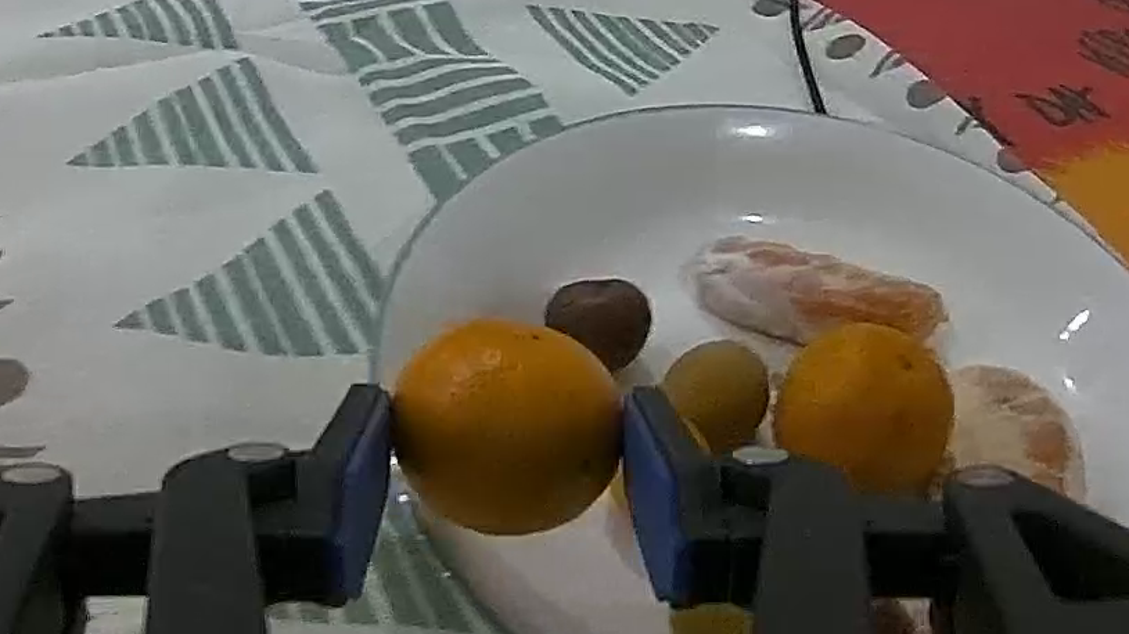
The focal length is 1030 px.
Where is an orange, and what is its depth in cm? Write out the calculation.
Location: (503, 413)
Edges: (507, 321), (507, 533)
Apparent size = 533 - 321 = 212 px
Physical size ≈ 3.1 cm
Distance = focal length * physical size / apparent size = 1030 * 3.1 / 212 = 15.1 cm
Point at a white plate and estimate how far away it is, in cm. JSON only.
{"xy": [626, 194], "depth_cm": 27.6}
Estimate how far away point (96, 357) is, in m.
0.238
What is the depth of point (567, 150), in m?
0.273
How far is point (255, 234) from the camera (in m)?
0.284
